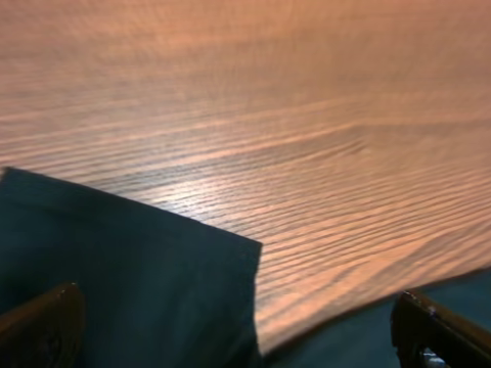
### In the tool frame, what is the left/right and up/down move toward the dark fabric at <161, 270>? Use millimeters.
Shift 47mm to the left and 60mm down.

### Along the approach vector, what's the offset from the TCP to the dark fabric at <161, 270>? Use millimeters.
Approximately 83mm.

